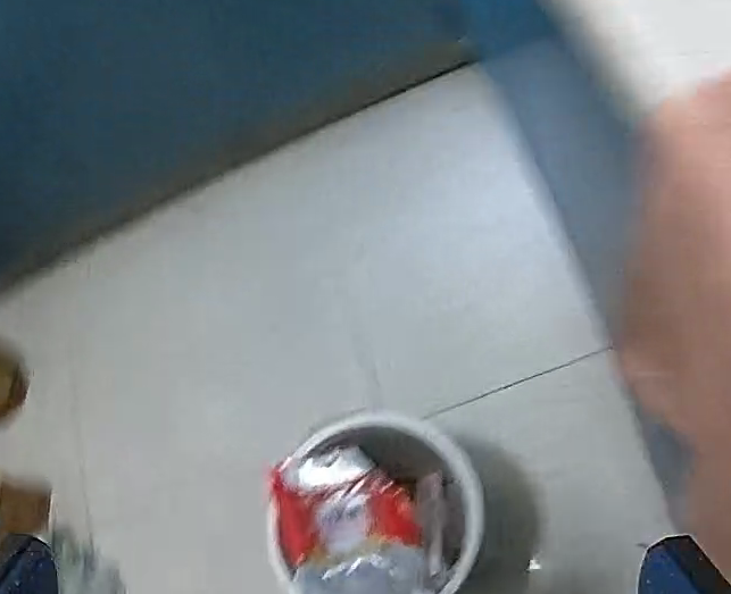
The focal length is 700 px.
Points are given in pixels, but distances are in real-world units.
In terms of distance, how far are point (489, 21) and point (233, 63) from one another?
0.499m

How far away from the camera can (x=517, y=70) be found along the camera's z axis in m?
0.770

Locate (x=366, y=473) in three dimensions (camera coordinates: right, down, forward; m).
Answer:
(0.002, 0.202, 0.790)

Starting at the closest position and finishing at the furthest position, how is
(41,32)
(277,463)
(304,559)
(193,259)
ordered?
(304,559) < (41,32) < (277,463) < (193,259)

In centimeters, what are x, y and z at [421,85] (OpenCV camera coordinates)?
(10.8, -40.9, 131.2)

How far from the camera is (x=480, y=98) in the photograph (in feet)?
4.130

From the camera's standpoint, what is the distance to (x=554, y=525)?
0.932 metres

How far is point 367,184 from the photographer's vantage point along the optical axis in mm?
1265

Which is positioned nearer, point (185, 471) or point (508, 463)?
point (508, 463)

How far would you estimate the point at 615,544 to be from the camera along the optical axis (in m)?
0.891

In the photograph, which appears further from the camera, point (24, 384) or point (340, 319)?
point (24, 384)

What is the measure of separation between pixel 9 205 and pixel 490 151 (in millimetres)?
913

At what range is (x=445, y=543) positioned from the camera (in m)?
0.792

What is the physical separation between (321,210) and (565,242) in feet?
1.467

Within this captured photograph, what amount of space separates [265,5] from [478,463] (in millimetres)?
778

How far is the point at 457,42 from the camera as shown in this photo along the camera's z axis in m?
1.225

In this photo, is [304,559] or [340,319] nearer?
[304,559]

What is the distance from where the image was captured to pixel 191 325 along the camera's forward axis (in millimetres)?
1277

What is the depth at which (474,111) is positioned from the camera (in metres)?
1.253

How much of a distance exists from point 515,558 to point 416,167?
690 mm

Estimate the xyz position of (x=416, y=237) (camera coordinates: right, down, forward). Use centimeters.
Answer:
(8.7, -10.1, 119.0)

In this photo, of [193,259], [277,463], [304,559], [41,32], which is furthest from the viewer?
[193,259]

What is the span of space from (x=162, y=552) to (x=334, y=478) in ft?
1.689
